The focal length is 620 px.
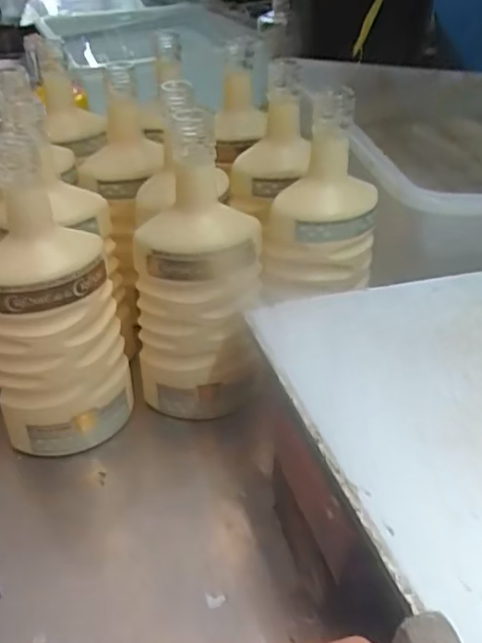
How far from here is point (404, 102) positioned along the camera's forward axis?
0.85 meters

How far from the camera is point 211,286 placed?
48.1 centimetres

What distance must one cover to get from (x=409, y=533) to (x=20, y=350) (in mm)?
297

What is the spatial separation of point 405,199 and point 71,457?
0.35m

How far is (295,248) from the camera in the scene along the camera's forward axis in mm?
533

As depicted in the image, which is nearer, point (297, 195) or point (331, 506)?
point (331, 506)

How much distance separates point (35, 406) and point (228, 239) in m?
0.20

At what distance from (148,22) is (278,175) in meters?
0.67

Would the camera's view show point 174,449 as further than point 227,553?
Yes

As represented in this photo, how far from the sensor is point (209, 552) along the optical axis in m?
0.45

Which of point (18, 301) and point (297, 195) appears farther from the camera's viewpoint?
point (297, 195)

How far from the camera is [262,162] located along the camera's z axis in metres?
0.59

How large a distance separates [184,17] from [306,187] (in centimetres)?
76.0

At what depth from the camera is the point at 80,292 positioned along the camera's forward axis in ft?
1.47

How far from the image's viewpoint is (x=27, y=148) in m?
0.41

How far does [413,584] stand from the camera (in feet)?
0.97

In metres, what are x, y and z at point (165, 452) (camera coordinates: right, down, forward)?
(-0.065, 0.113, 0.528)

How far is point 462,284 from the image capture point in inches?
20.71

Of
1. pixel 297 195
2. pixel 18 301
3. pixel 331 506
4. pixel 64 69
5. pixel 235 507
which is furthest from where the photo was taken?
pixel 64 69

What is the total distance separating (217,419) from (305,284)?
0.473 feet

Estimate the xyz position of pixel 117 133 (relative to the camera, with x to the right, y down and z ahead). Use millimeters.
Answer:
(-130, -198, 656)

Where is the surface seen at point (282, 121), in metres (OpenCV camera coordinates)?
(0.038, -0.184, 0.581)

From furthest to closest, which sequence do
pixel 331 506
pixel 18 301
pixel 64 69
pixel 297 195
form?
1. pixel 64 69
2. pixel 297 195
3. pixel 18 301
4. pixel 331 506
